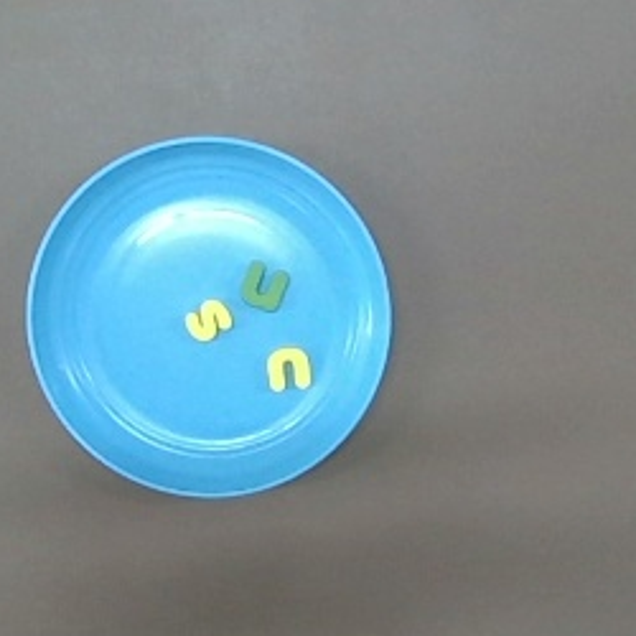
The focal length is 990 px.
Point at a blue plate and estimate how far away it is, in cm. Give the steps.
Location: (207, 309)
Edges: (26, 316), (390, 316)
Span in pixels = 390 - 26 = 364 px
Actual span ≈ 19.7 cm
Depth = focal length × actual span / span in pixels = 990 × 19.7 / 364 = 53.6 cm
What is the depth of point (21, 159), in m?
0.542
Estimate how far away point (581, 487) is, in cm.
58.2
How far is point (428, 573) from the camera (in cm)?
58.6
